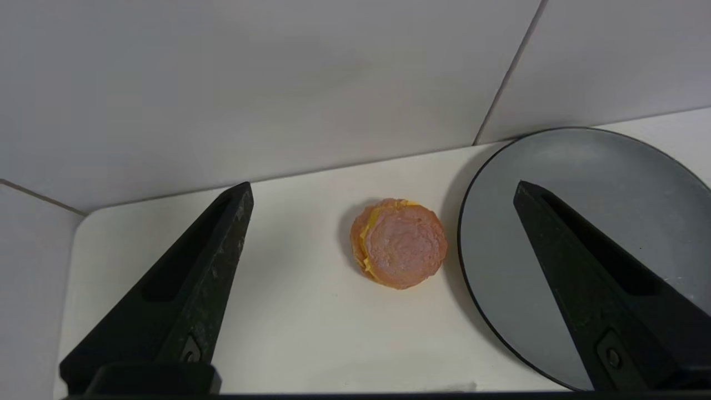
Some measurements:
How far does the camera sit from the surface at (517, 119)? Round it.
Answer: ~32 centimeters.
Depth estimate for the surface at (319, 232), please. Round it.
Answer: ~34 centimeters.
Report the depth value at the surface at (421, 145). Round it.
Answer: ~34 centimeters.
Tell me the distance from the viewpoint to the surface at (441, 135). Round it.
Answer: ~33 centimeters.
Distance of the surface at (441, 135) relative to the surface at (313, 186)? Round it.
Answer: ~13 centimeters.
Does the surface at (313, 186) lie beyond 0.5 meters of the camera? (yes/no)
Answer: No.
